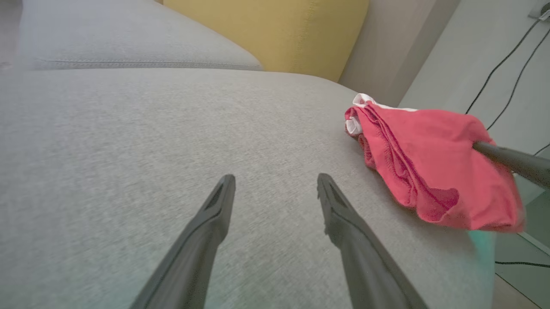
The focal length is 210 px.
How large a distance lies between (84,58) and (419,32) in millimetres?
878

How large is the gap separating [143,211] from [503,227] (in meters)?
0.287

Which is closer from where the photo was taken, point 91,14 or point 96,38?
point 96,38

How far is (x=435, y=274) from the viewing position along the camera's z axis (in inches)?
6.04

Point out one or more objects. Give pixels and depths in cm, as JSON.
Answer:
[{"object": "red garment", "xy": [429, 163], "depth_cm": 19.2}]

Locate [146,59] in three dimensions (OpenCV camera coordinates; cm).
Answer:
(-26.9, -22.0, 42.9)

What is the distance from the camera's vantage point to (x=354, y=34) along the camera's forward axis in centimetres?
71.8

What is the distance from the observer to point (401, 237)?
6.63 inches

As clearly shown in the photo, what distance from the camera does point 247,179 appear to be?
156 millimetres

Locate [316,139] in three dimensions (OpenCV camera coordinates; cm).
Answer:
(4.6, -2.8, 23.2)

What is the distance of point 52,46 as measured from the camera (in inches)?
14.01

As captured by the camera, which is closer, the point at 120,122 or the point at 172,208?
the point at 172,208

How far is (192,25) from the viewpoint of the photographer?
26.52 inches

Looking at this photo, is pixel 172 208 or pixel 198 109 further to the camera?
pixel 198 109

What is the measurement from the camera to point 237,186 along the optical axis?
5.84 inches

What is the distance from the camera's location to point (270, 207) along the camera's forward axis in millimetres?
144

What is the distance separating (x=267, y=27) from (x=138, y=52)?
407 millimetres

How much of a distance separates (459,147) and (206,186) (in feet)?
0.868
